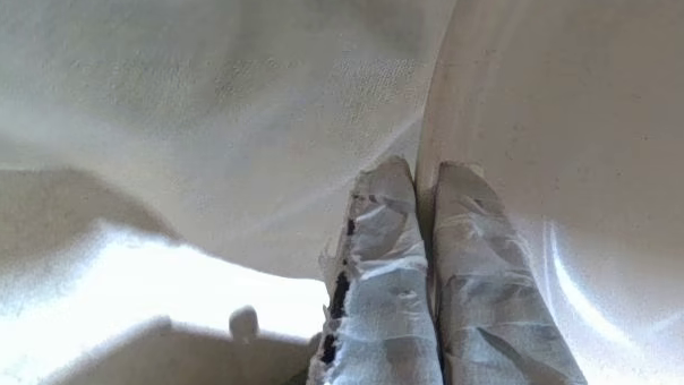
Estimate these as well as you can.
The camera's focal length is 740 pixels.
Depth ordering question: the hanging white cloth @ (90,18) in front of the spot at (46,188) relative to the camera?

yes

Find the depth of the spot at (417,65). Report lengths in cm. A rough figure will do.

20cm

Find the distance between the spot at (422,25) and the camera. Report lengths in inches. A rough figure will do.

8in

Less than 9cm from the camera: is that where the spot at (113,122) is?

no

